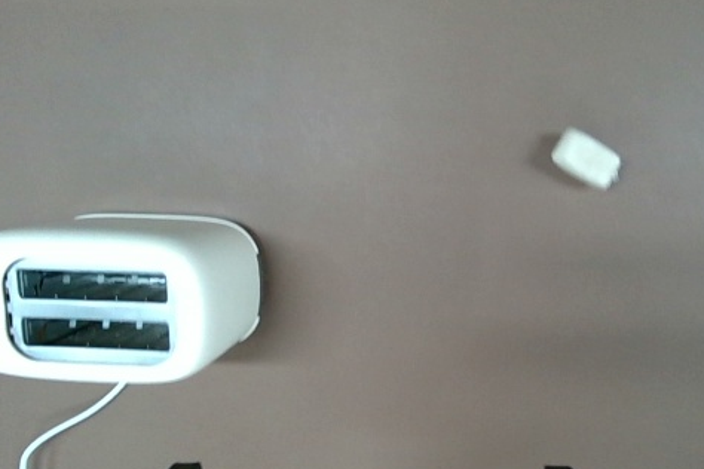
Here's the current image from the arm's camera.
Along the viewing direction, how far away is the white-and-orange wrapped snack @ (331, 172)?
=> I don't see any white-and-orange wrapped snack in this image.
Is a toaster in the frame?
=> Yep
